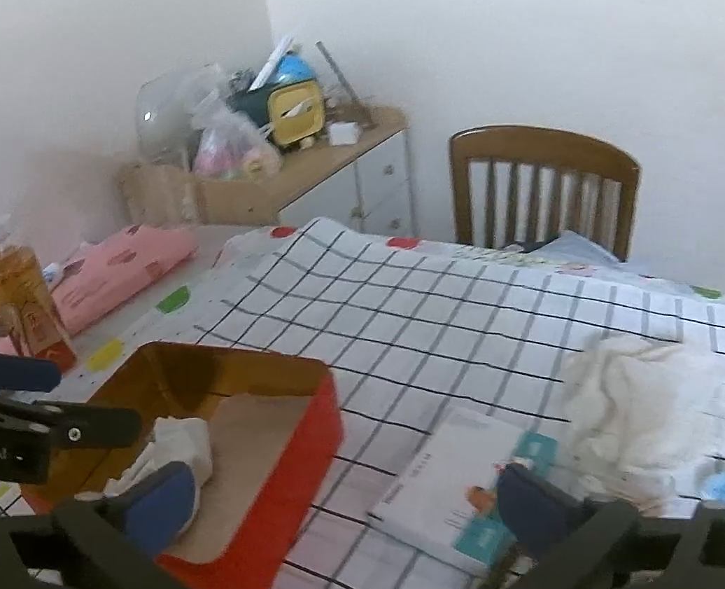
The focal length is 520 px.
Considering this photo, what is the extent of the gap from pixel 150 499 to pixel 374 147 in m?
1.07

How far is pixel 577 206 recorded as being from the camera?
3.583ft

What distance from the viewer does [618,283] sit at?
1.768 feet

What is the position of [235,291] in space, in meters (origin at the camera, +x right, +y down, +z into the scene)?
(-0.146, -0.005, 0.591)

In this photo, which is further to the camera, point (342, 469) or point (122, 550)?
point (342, 469)

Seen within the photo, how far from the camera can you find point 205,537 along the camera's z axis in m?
0.32

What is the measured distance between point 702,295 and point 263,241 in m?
0.58

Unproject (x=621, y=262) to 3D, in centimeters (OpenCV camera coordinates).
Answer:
(54.8, -7.7, 101.2)

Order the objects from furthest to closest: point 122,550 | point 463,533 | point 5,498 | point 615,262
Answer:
point 615,262, point 5,498, point 463,533, point 122,550

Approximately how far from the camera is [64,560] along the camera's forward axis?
2.73 inches

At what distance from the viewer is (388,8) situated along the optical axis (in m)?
1.13

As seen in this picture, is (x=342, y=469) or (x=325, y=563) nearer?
(x=325, y=563)

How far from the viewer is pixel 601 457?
31.7 cm

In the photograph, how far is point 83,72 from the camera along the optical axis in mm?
787

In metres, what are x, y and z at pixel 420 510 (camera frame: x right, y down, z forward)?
(0.036, 0.131, 0.297)

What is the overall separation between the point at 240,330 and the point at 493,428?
0.30 m

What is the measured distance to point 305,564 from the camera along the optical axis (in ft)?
0.96

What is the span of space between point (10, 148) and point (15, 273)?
0.39 metres

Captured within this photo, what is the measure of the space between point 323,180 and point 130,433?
30.71 inches

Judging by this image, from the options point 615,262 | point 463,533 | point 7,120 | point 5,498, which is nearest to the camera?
point 463,533

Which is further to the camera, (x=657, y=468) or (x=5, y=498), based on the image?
(x=5, y=498)

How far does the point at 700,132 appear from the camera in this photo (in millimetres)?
953

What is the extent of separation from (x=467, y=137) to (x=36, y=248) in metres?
0.92
